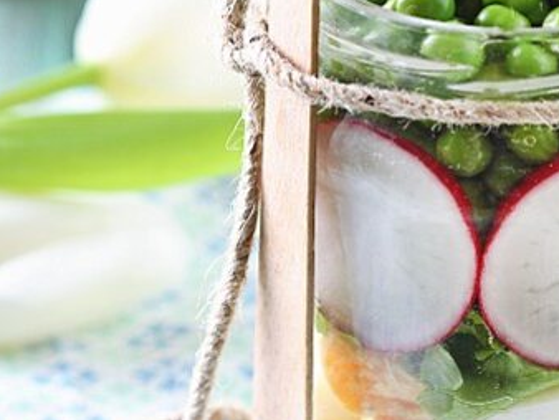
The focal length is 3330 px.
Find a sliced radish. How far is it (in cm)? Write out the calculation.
Pixel: (389, 238)
Opposite edges: (354, 121), (422, 348)
Apparent size = √((422 - 354)² + (348 - 121)²) = 237 px
Real size ≈ 4.0 cm
Distance from the camera = focal length × real size / apparent size = 3330 × 4.0 / 237 = 56.2 cm
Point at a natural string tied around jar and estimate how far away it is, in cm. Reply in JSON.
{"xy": [351, 101], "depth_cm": 54.8}
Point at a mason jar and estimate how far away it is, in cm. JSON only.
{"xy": [544, 268], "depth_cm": 54.5}
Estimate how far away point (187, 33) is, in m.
0.703
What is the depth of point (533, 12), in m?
0.547
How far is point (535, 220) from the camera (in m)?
0.544
